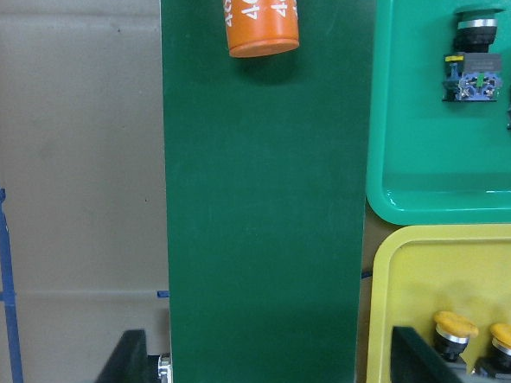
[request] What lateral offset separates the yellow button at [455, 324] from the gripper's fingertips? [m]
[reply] For the yellow button at [455, 324]: 0.191 m to the right.
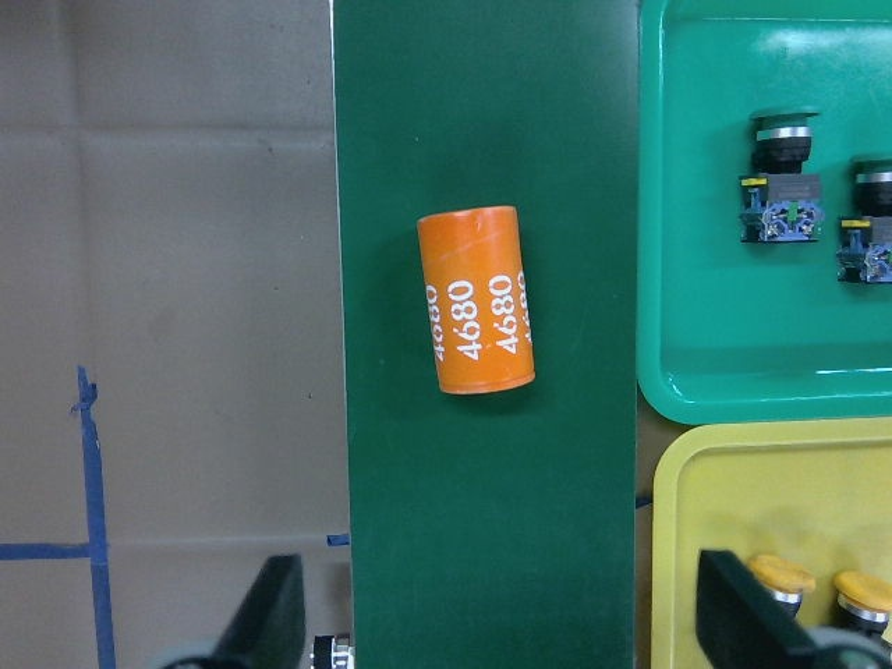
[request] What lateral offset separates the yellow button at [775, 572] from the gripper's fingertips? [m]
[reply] For the yellow button at [775, 572]: 0.190 m to the right.
